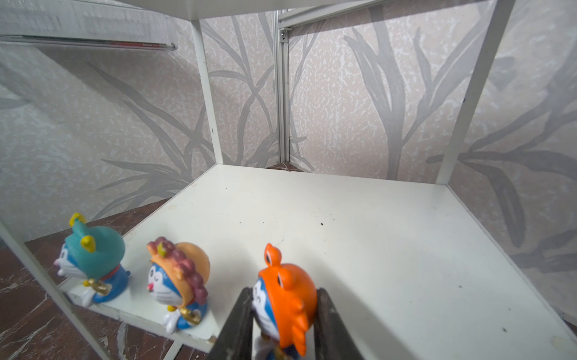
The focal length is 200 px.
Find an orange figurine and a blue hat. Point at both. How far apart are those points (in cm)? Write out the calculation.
Orange figurine: at (285, 289), depth ~ 7.5 cm
Blue hat: at (95, 244), depth ~ 10.8 cm
Offset in the image plane ~ 10.1 cm
Depth offset = 10.8 - 7.5 = 3.3 cm
Total distance = sqrt(offset in the image plane**2 + depth offset**2) = sqrt(10.1**2 + 3.3**2) = 10.6 cm
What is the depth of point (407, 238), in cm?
16.0
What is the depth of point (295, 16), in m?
0.522
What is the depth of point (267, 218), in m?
0.189
